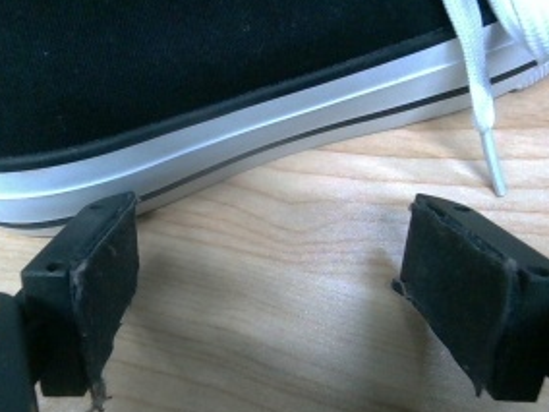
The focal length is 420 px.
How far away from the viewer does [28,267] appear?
59 mm

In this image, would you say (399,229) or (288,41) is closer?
(288,41)

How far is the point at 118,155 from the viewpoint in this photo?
0.089 m

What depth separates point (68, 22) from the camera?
0.223 ft

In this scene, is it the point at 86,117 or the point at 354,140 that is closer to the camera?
the point at 86,117

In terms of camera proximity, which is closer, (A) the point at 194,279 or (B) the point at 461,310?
(B) the point at 461,310

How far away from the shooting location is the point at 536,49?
0.105m

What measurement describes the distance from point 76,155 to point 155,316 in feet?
0.140

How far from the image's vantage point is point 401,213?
0.395 feet

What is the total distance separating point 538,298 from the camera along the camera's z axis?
66 mm

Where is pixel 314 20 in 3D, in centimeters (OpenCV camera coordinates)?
(0.8, -3.9, 8.9)

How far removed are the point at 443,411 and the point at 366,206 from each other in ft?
0.172

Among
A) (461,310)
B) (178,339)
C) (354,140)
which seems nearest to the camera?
(461,310)

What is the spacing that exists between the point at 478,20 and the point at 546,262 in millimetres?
65

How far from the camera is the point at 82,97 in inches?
3.07

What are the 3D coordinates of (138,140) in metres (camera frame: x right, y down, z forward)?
(-0.030, -0.014, 0.089)

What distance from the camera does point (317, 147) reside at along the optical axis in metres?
0.129

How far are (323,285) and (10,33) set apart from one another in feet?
0.282

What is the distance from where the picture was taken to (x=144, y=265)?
106 millimetres

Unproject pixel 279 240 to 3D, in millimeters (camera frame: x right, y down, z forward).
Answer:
(1, 9, 113)

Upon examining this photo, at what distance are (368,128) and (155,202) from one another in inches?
2.59

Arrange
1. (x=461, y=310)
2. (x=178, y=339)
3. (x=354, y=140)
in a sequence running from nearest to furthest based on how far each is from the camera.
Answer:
(x=461, y=310) → (x=178, y=339) → (x=354, y=140)
